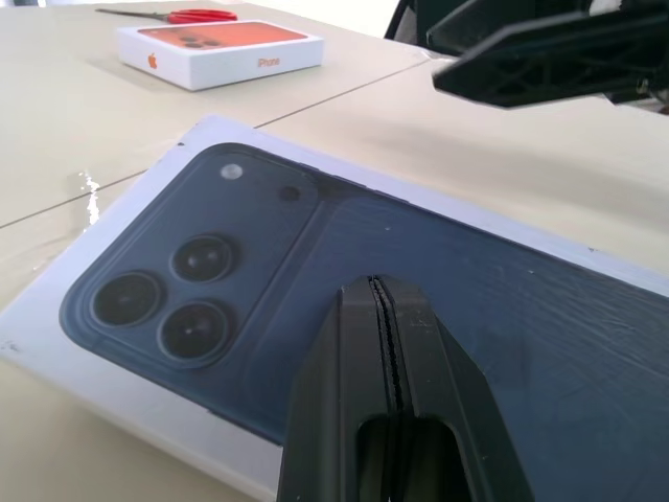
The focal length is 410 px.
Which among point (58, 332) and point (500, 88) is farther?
point (500, 88)

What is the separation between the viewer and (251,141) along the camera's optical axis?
139 mm

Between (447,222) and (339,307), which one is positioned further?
(447,222)

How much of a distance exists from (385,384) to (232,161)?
9.6cm

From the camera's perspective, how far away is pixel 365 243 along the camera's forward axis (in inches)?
4.65

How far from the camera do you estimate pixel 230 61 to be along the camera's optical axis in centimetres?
34.8

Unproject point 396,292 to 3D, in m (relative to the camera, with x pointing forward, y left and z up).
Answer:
(0.085, -0.012, -0.008)

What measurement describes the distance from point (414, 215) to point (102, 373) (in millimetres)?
92

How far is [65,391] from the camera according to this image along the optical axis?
89 mm

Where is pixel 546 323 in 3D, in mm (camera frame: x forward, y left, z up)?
(109, -55, -19)

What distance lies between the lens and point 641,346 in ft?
0.356

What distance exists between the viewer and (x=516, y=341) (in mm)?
105

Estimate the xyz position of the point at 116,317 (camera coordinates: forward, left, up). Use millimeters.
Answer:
(98, 53, -15)

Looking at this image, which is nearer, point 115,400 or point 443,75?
point 115,400

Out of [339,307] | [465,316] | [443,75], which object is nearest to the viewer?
[339,307]

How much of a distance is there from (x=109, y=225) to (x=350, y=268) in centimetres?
6.9

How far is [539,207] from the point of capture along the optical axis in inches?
10.04

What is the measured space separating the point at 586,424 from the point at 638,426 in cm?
1.3

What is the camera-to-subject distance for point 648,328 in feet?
0.366

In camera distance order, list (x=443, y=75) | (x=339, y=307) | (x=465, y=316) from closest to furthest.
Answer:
(x=339, y=307) < (x=465, y=316) < (x=443, y=75)

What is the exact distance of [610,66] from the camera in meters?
0.130

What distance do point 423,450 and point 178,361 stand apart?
2.35 inches

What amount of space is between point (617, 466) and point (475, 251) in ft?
0.199
